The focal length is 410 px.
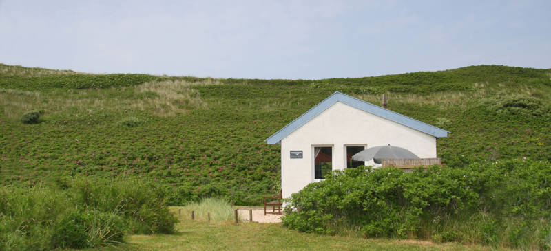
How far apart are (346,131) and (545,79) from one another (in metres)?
41.6

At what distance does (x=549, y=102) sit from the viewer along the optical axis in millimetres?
33844

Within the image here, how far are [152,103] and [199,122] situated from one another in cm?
715

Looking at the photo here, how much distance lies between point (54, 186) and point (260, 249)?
4970 mm

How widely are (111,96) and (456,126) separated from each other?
30052 millimetres

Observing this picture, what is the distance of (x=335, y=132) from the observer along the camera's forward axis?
1252 cm

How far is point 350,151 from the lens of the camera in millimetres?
12602

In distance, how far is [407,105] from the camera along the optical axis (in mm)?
35250

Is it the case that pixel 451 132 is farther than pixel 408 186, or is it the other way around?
pixel 451 132

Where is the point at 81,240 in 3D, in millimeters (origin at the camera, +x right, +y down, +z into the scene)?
(-3153, 1871, 6688)

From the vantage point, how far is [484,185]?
7.41 m

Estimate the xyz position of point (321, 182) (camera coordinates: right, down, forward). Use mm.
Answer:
(1015, 1266, 9109)

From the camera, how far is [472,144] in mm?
24797

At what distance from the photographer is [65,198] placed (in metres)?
7.34

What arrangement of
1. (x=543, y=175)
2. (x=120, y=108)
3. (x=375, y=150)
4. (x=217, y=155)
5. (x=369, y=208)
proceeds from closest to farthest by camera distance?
(x=543, y=175), (x=369, y=208), (x=375, y=150), (x=217, y=155), (x=120, y=108)

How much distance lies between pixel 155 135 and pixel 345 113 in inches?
749

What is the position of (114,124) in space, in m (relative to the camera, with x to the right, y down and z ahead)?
(-11.98, -0.05, 30.64)

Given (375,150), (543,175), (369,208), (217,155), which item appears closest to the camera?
(543,175)

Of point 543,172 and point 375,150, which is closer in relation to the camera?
point 543,172

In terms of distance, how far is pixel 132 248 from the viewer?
7121 millimetres

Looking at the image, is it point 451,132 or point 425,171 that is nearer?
point 425,171

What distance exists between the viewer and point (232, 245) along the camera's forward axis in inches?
308

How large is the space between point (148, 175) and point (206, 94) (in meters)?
19.6
